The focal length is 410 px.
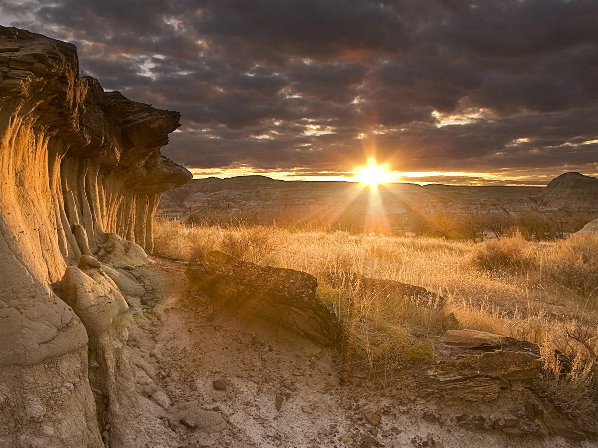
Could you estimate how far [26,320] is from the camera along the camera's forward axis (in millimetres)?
3142

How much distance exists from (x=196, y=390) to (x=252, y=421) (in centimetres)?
74

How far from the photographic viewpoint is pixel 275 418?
4353mm

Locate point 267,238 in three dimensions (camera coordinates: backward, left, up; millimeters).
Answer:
(-9346, 731, -340)

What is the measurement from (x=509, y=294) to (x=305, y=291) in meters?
6.64

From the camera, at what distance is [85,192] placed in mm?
6560

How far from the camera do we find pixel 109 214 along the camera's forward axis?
7735 mm

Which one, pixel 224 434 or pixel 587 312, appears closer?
pixel 224 434

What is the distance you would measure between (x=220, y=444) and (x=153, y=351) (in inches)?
57.8

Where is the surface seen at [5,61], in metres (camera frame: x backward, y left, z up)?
(-3.04, 2.32, 1.29)

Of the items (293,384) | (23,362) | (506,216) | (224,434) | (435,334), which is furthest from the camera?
(506,216)

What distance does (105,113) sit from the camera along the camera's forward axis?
6835 mm

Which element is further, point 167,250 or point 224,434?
point 167,250

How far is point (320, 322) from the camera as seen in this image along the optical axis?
5.41m

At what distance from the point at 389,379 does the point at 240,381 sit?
172cm

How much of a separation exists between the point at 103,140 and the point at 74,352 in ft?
12.4

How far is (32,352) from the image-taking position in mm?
3099

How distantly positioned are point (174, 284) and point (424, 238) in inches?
797

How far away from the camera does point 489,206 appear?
6194 cm

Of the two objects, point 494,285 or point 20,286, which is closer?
point 20,286

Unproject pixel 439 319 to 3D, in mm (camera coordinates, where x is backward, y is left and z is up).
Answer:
(-6063, -2017, -1380)

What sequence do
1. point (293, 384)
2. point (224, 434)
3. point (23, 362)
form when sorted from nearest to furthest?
point (23, 362)
point (224, 434)
point (293, 384)

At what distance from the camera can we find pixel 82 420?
3.23 metres
